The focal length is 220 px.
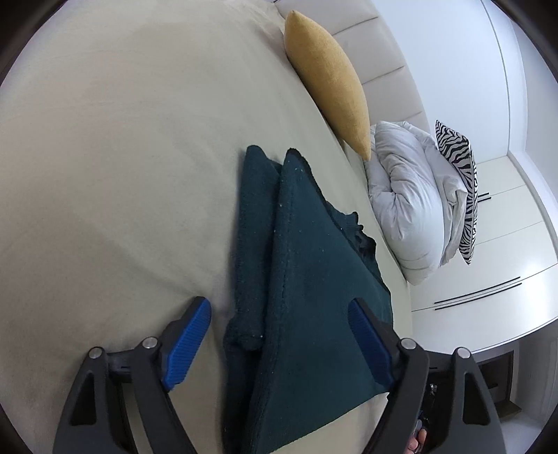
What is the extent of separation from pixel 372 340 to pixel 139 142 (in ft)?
0.455

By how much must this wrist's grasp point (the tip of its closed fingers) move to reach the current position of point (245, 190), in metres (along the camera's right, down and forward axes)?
(-0.021, -0.067, 0.001)

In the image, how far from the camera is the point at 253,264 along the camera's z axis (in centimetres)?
11.8

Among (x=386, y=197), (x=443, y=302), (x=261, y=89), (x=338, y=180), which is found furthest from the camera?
(x=443, y=302)

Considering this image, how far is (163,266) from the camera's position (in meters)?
0.080

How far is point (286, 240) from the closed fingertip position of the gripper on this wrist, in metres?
0.037

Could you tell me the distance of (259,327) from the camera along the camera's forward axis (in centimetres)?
10.4

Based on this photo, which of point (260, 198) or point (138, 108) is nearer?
point (138, 108)

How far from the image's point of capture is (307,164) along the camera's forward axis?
0.647 feet

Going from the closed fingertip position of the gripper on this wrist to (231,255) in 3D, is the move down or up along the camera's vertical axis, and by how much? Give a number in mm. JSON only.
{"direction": "up", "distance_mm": 27}

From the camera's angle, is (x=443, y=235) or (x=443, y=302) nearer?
(x=443, y=235)

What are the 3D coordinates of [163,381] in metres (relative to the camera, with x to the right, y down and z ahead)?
(-0.037, 0.044, 0.049)

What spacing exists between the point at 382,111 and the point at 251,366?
1.720 m

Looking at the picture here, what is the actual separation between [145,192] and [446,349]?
6.581 feet

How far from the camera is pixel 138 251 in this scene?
7.2 centimetres

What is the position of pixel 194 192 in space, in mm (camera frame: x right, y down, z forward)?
(-44, -25, 103)

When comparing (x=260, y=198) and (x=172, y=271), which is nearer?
(x=172, y=271)

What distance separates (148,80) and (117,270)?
11.2 centimetres

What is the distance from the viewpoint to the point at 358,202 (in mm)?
413

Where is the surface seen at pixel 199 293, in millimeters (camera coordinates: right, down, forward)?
(-37, 24, 92)

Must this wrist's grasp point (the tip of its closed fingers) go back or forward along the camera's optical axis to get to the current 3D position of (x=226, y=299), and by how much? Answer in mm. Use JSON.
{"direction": "back", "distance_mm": 27}

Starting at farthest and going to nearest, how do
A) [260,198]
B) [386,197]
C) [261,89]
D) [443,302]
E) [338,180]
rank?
[443,302] → [386,197] → [338,180] → [261,89] → [260,198]

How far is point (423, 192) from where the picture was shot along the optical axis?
50.4 cm

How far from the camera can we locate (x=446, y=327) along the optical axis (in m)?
1.250

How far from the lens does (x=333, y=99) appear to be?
1.206ft

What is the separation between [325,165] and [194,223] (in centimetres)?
25.1

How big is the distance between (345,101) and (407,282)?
3.025 ft
